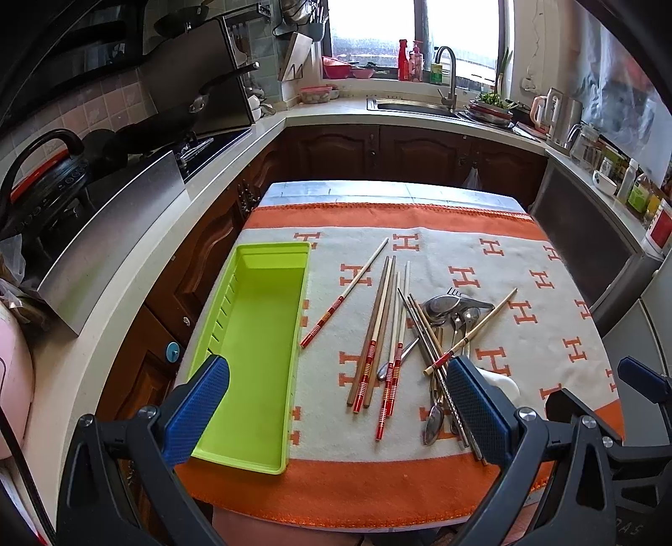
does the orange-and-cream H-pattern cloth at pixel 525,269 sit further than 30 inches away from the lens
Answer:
No
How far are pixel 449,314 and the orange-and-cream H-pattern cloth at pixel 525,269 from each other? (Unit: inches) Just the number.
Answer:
8.9
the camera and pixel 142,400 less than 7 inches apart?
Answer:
No
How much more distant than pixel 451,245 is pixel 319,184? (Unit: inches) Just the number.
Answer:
6.8
